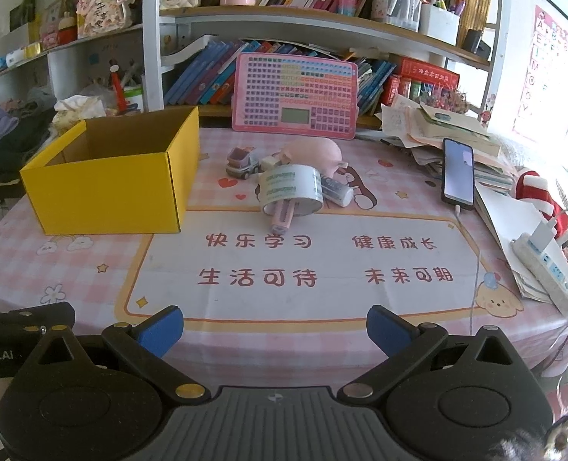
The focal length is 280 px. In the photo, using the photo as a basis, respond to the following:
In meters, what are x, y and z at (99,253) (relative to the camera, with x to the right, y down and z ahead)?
(-0.246, 0.029, 0.324)

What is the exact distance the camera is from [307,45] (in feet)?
2.144

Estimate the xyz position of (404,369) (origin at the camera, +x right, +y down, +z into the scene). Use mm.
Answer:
(31, 35, 62)

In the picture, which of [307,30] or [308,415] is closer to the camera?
[308,415]

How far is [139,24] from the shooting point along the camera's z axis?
0.554 metres

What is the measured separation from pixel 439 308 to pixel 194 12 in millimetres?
779

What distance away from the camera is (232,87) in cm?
71.7

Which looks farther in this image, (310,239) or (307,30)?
(307,30)

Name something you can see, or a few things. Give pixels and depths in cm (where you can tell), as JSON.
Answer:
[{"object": "small toy truck", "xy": [243, 163], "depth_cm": 47.9}, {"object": "pink keyboard-like learning board", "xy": [296, 97], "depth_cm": 67.2}, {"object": "pink pen-like tube", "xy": [282, 217], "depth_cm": 38.3}, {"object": "phone", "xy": [458, 173], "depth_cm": 49.9}, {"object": "white cylinder", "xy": [337, 191], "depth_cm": 43.9}, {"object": "white power strip", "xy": [547, 265]}]

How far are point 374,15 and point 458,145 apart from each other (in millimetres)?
405

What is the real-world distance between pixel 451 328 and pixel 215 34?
99.5 centimetres

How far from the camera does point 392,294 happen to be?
12.53 inches

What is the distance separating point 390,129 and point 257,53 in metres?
0.383

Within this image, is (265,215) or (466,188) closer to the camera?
(265,215)

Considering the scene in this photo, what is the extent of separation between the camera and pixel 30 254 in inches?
11.85

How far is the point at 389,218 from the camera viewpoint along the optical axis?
17.40 inches

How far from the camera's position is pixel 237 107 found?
669 millimetres

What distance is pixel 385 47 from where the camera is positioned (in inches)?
30.32
